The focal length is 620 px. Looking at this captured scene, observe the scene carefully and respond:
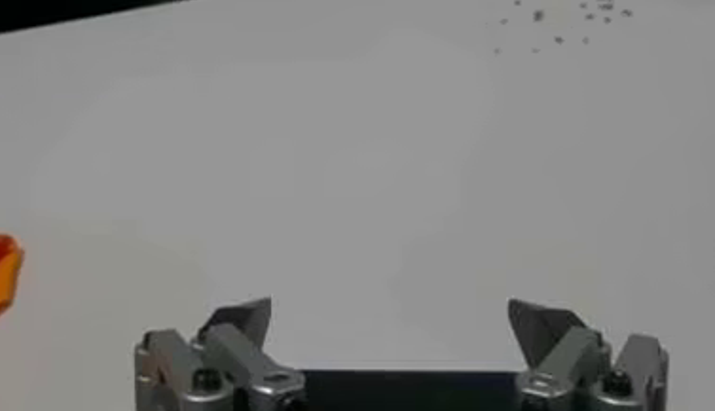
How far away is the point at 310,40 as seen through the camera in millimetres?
561

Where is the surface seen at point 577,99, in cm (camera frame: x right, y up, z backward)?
(15.3, 7.4, -42.6)

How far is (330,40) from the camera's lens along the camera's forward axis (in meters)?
0.553

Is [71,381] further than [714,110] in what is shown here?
No

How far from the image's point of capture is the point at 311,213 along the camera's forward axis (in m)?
0.405

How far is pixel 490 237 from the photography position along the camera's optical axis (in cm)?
35.9

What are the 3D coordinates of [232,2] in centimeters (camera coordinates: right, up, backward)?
(-13.4, 21.7, -65.2)

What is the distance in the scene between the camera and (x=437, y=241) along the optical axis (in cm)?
36.6

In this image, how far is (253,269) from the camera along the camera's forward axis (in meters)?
0.382

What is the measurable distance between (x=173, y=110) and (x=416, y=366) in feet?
1.070

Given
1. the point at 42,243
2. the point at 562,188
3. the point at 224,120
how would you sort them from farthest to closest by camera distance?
1. the point at 224,120
2. the point at 42,243
3. the point at 562,188

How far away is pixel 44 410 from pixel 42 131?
29.5 cm

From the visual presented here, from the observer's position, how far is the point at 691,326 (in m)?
0.296

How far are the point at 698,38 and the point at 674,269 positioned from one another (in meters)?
0.216

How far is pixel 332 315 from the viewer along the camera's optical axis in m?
0.347

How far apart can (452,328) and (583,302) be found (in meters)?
0.068

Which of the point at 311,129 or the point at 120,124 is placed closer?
the point at 311,129

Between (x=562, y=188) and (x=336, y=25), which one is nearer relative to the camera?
(x=562, y=188)

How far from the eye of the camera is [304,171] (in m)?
0.436

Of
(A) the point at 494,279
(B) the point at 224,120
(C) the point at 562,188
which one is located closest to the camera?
(A) the point at 494,279

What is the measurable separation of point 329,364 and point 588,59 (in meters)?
0.297

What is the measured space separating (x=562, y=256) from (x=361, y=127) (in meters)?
0.182

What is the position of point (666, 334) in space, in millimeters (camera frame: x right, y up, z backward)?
(146, -61, -296)
